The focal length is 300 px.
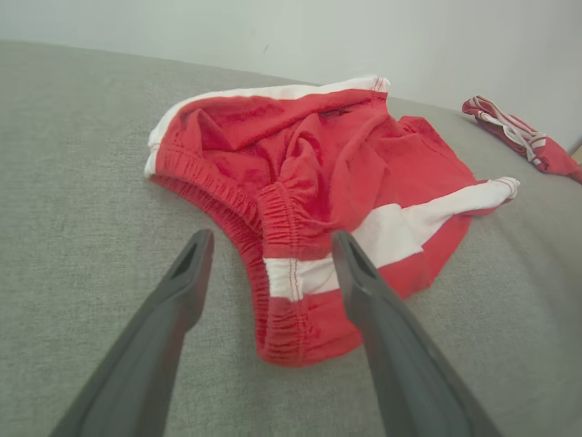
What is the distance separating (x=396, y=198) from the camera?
237 mm

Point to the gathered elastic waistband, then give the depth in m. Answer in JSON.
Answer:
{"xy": [291, 212], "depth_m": 0.135}

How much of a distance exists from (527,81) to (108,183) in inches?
43.50

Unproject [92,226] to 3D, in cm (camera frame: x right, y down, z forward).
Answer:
(-10.9, 0.4, 15.1)

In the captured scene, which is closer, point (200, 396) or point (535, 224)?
point (200, 396)

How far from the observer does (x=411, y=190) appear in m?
0.26

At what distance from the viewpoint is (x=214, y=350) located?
0.443ft

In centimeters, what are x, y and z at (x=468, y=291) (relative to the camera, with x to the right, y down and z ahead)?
(12.4, 5.1, 21.8)

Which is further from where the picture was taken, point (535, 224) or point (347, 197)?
point (535, 224)

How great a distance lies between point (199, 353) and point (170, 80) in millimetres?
281

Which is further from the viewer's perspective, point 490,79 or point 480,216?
point 490,79

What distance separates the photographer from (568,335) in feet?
0.74

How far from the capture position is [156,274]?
0.15m

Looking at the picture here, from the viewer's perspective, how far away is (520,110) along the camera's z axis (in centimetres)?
93.3

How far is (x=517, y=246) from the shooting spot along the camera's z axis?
27.4 centimetres

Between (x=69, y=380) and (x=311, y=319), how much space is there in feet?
0.34

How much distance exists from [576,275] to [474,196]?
0.392ft

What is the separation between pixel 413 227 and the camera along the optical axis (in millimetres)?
231
